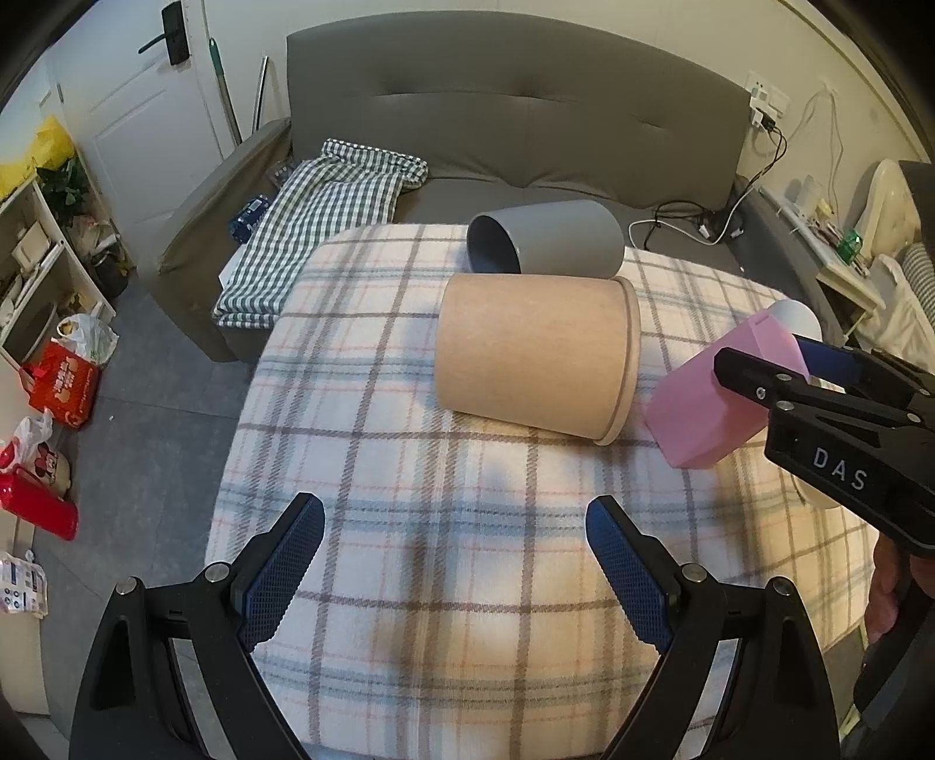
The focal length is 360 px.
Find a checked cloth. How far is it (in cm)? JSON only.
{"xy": [352, 186], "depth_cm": 60.0}
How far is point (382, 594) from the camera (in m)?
0.154
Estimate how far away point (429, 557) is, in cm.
16.4
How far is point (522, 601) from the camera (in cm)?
15.3
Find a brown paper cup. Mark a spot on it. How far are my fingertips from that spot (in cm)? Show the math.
Where the fingertips would meet: at (453, 493), depth: about 13.1 cm
Brown paper cup: at (543, 352), depth: about 14.3 cm
Ahead = object depth - fingertip depth = 14.3 - 13.1 = 1.2 cm
Right of the fingertips: about 3.7 cm
Down from the fingertips: about -5.4 cm
Total distance = sqrt(ahead^2 + right^2 + down^2) = sqrt(1.2^2 + 3.7^2 + (-5.4)^2) = 6.7 cm
